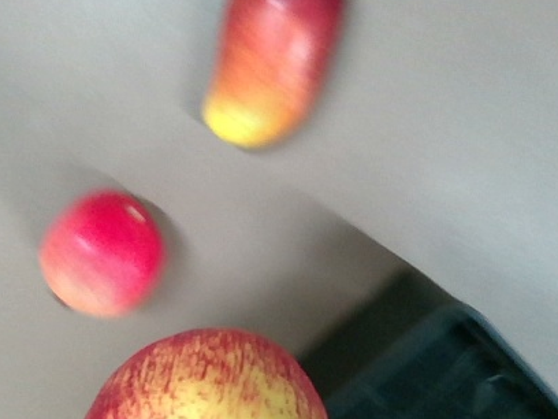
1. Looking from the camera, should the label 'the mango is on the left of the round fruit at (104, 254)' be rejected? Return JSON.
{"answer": "yes"}
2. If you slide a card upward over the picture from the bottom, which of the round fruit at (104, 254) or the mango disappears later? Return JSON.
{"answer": "the mango"}
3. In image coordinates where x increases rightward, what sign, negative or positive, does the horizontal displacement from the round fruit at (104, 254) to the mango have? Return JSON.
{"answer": "positive"}
